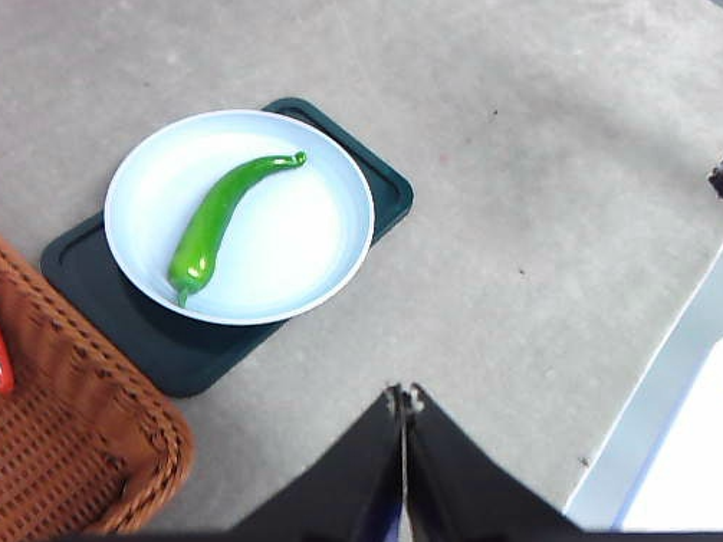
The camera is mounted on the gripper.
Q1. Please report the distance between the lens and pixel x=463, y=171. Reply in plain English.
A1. Measured from the camera, pixel x=463, y=171 is 60.4 centimeters away.

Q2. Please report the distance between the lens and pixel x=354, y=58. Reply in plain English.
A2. Measured from the camera, pixel x=354, y=58 is 66.1 centimeters away.

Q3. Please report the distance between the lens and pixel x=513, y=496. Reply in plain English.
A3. Measured from the camera, pixel x=513, y=496 is 8.5 centimeters away.

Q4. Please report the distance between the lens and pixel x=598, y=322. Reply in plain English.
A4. Measured from the camera, pixel x=598, y=322 is 53.6 centimeters away.

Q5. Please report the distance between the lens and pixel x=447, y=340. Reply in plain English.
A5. Measured from the camera, pixel x=447, y=340 is 50.9 centimeters away.

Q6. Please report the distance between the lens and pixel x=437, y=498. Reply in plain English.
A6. Measured from the camera, pixel x=437, y=498 is 8.7 centimeters away.

